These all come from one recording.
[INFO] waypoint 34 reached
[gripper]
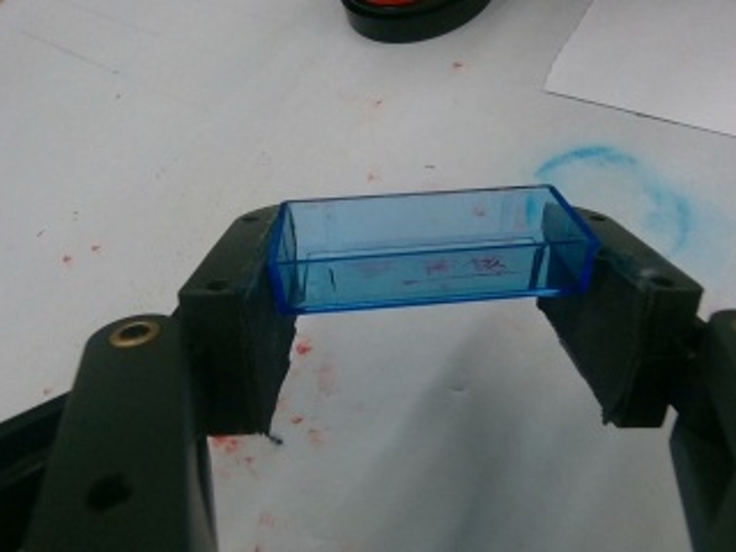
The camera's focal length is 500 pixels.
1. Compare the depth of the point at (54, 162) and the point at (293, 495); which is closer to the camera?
point at (293, 495)
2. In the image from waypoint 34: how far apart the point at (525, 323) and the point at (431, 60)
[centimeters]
11.9
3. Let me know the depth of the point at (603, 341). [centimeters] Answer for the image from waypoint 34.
8.3
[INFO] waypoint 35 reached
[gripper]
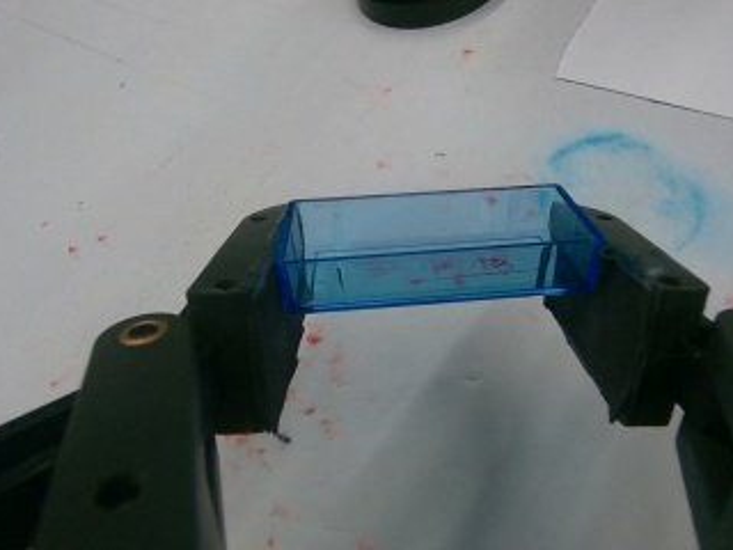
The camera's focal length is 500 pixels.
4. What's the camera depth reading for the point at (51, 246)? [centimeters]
19.9
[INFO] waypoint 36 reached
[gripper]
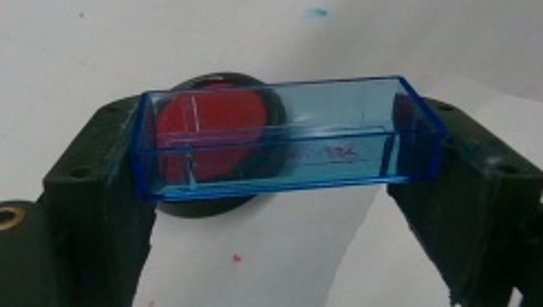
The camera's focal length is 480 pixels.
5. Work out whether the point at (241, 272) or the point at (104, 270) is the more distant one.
point at (241, 272)
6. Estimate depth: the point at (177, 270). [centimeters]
17.4
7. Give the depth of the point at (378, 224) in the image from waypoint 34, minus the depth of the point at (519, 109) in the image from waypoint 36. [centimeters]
-7.5
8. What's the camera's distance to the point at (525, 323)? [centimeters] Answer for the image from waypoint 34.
13.5
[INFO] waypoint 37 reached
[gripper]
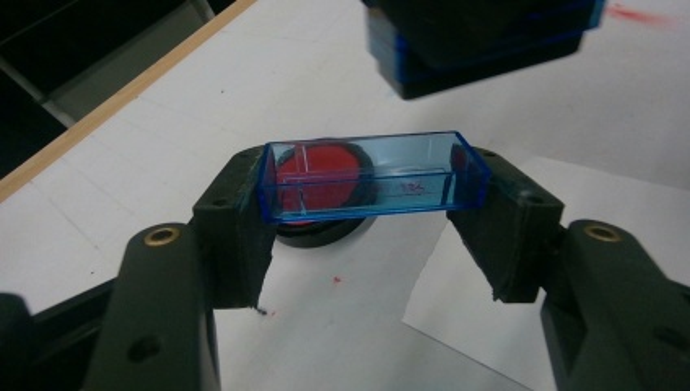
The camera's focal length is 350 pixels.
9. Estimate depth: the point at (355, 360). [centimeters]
14.4
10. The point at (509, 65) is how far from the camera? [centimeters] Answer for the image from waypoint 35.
18.0
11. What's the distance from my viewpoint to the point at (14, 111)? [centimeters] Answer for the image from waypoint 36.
26.5
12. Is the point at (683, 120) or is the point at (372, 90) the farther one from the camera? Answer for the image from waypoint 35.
point at (372, 90)
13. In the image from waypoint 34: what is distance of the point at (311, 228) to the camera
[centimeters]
10.8
